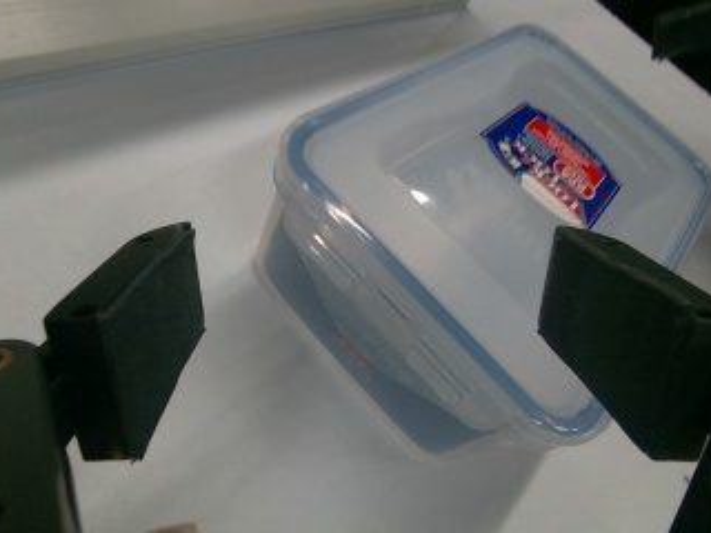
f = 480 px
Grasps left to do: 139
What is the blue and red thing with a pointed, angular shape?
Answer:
It is a printed label or sticker.
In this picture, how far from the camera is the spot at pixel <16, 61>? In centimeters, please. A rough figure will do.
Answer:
19 centimetres
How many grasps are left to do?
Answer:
There are 139 grasps left to do.
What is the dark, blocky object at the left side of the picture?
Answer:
It is one of the gripper's fingers.
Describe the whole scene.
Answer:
A clear plastic food container with a closed, blue-edged lid sits at an angle on a white surface. Two dark gripper fingers reach in from the left and right sides. A pale ledge or panel runs along the top left, and the top right corner is dark.
